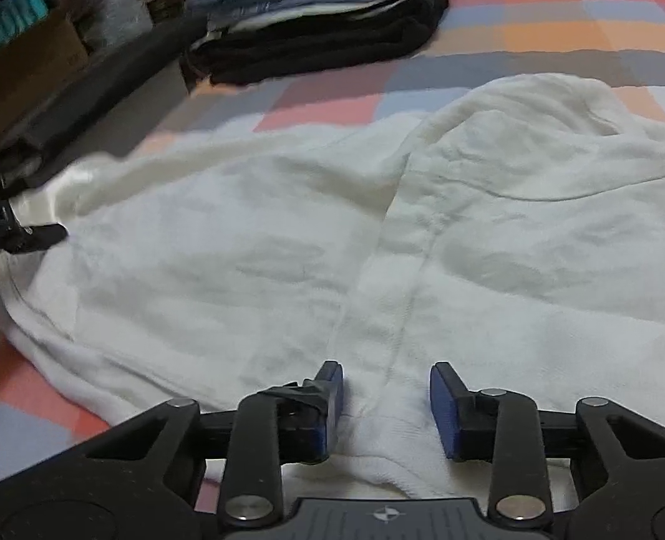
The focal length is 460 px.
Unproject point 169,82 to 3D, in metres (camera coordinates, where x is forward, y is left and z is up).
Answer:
(1.220, 0.488, 0.536)

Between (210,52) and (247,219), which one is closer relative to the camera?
(247,219)

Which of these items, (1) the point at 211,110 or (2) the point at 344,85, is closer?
(2) the point at 344,85

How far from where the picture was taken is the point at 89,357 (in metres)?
0.19

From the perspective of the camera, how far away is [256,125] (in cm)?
38.7

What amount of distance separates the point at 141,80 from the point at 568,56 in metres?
1.05

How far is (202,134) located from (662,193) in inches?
14.97

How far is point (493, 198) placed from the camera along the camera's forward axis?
189 mm

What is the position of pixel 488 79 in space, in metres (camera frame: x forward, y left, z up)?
(0.335, -0.122, 0.153)

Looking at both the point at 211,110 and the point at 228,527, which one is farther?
the point at 211,110

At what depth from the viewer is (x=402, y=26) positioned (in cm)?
41.8

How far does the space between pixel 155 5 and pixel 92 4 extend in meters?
0.31

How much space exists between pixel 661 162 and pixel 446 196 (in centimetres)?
11.6

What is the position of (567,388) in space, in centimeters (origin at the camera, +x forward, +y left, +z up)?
(12.4, -7.0, -3.6)

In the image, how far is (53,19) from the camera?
0.92 m

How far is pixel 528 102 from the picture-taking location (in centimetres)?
22.2

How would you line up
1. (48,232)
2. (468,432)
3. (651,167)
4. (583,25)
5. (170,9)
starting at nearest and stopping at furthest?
(468,432)
(651,167)
(48,232)
(583,25)
(170,9)

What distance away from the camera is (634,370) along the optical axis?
13.0cm

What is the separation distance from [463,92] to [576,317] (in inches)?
9.27

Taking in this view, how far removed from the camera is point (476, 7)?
1.676 feet

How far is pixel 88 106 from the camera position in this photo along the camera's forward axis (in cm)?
91.7

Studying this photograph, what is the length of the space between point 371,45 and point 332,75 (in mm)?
50

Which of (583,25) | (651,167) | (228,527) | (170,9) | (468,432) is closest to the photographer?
(228,527)
